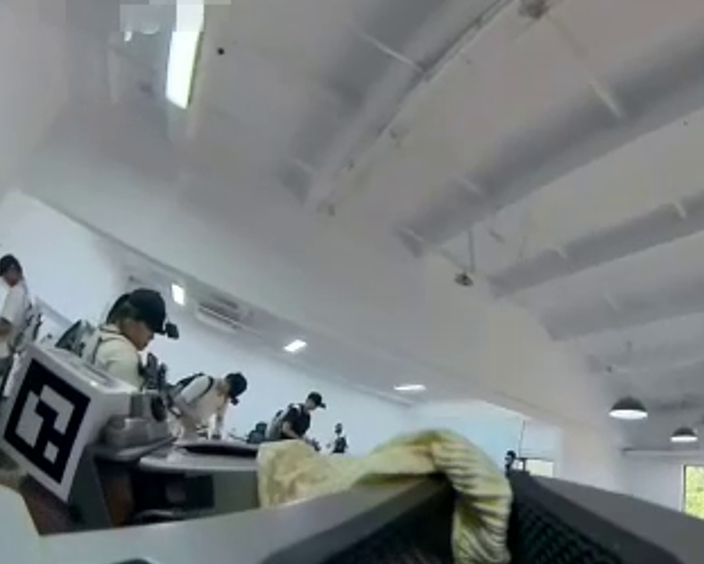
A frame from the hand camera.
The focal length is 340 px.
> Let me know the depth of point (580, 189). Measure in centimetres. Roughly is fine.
283 centimetres.
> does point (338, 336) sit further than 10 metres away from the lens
No.
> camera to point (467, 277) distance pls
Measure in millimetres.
3350 millimetres.
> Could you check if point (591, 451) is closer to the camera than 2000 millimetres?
No.
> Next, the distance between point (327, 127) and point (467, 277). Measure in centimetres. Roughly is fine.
199 centimetres.
